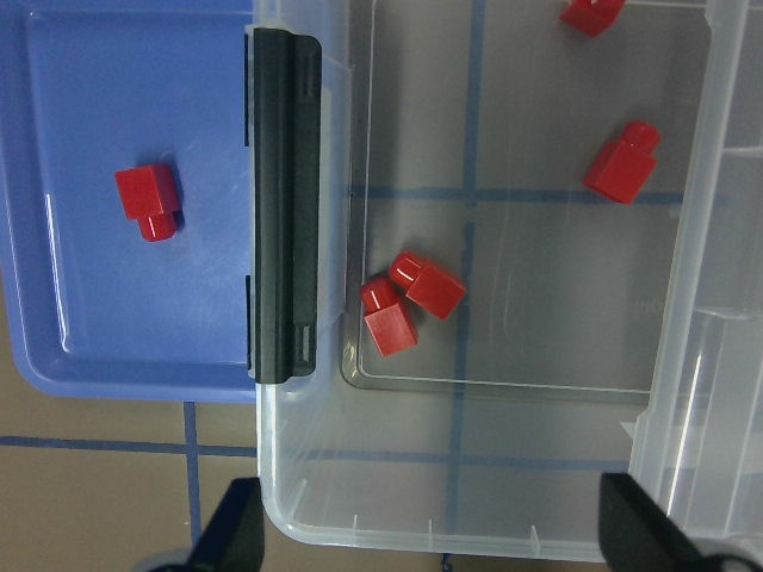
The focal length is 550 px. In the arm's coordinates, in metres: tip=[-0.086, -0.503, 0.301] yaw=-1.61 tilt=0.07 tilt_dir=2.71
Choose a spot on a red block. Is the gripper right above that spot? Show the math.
Red block: pixel (147, 187)
Where the gripper would land: (413, 301)
Gap right in the image ≈ -0.200 m
Gap up in the image ≈ 0.089 m
Image right, in the arm's axes = (cos(yaw), sin(yaw)) = (cos(-1.61), sin(-1.61)) = (-0.039, -0.999)
Image up, in the arm's axes = (-sin(yaw), cos(yaw)) = (0.999, -0.039)
Move = gap right * image right + gap up * image up = -0.200 * (-0.039, -0.999) + 0.089 * (0.999, -0.039) = (0.097, 0.196) m
Target = tip + move = (-0.086, -0.503) + (0.097, 0.196) = (0.011, -0.307) m
Distance to move = sqrt(0.097^2 + 0.196^2) = 0.219 m
Lined up (within 0.02 m)? 0.219 >= 0.02, so no
